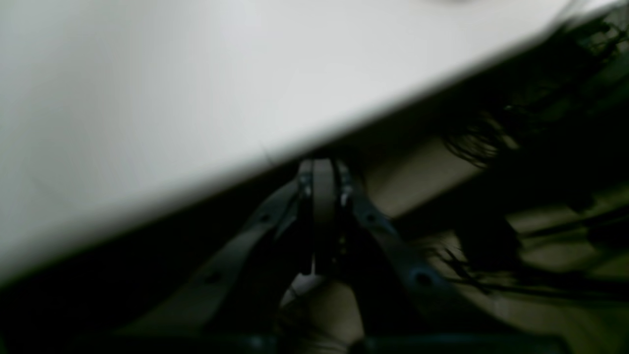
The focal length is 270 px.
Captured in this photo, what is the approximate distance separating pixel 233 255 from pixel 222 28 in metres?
0.14

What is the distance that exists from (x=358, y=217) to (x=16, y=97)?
167mm

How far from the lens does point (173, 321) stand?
0.05 metres

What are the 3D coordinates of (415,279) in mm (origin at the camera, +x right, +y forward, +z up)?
(22, 62, -23)

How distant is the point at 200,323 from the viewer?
0.05 m

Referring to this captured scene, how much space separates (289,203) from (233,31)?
11.6 centimetres

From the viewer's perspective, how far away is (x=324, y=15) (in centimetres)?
16.1

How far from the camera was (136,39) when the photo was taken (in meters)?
0.14

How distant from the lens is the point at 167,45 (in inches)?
5.58

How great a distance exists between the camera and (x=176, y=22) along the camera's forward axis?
5.80 inches

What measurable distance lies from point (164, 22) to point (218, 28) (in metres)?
0.03

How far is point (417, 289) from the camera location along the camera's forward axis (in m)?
0.06

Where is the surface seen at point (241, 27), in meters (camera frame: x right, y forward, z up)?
(-0.045, 0.151, 0.086)

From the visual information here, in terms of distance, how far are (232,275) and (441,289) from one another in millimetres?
48

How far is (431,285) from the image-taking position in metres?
0.06

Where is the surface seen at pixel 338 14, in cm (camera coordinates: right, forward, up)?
(1.2, 16.3, 10.1)

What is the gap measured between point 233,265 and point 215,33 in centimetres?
13.7

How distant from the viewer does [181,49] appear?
0.465 ft
